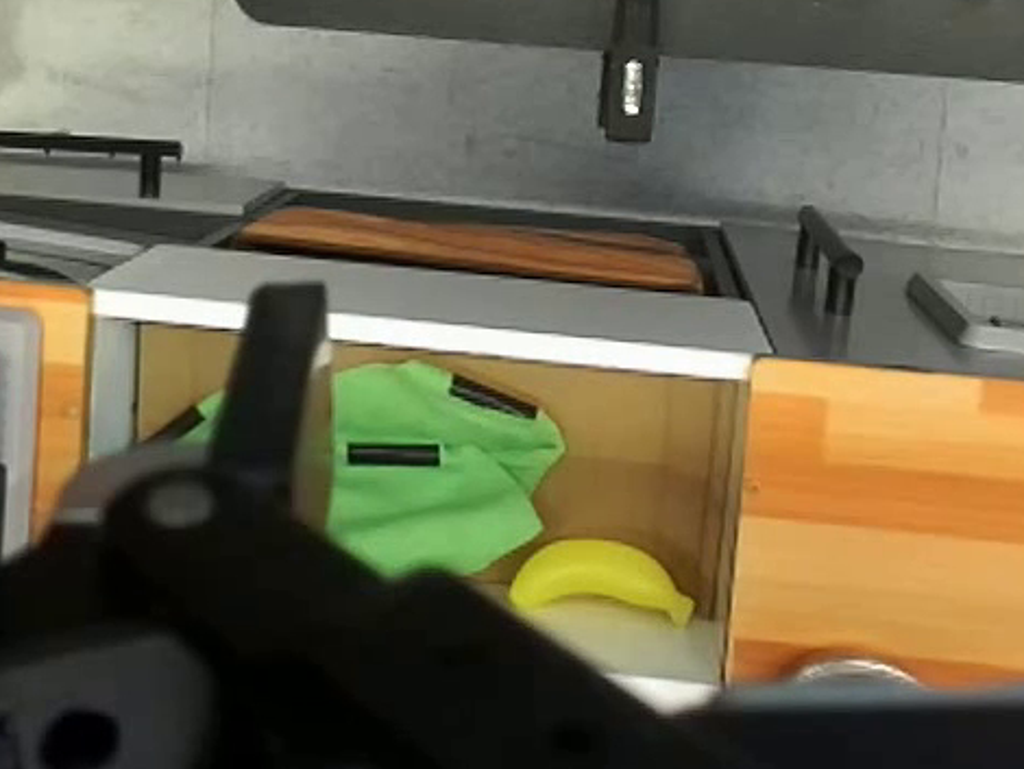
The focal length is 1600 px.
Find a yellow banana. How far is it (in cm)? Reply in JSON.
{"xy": [611, 569], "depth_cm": 84.7}
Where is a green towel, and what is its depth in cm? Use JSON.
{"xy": [436, 510], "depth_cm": 84.7}
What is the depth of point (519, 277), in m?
1.006
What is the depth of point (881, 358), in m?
0.779
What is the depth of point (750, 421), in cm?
74.9
